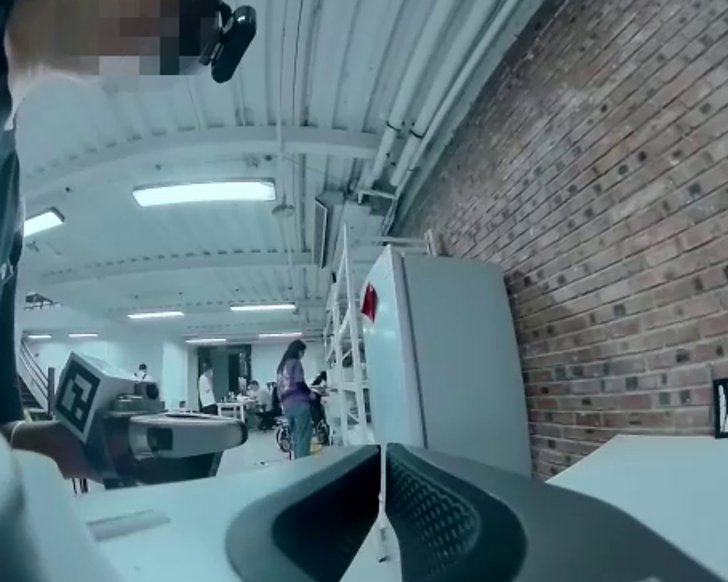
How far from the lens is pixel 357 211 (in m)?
2.284

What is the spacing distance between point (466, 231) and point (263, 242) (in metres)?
2.588

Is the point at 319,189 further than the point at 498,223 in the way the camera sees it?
Yes

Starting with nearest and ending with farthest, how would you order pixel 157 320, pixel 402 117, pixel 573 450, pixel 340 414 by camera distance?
pixel 573 450 < pixel 402 117 < pixel 340 414 < pixel 157 320

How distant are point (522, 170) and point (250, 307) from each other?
146.46 inches

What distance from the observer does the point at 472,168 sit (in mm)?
1298

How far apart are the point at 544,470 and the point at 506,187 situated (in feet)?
4.333

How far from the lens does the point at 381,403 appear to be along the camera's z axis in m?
0.933

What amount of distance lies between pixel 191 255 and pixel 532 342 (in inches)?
151.17

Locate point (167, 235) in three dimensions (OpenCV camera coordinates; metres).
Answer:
(-2.409, -0.748, 2.575)

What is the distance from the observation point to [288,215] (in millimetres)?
2106

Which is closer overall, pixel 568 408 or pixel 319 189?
pixel 568 408

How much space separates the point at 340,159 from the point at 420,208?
0.837 meters

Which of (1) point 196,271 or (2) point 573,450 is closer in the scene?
(2) point 573,450

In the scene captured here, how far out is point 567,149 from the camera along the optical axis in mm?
704

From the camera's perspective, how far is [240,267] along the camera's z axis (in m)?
3.191

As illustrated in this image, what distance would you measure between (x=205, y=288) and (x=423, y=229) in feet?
11.051

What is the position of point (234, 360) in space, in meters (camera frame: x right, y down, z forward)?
(-2.182, 1.100, 3.687)

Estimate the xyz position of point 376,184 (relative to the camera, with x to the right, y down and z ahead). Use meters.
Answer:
(0.098, -0.892, 1.982)

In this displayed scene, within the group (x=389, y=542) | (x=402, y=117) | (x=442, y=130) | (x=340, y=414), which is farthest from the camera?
(x=340, y=414)

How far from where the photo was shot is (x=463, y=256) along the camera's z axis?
4.627 feet

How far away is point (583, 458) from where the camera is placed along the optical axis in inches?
21.41

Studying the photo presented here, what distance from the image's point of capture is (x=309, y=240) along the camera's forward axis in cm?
319.1
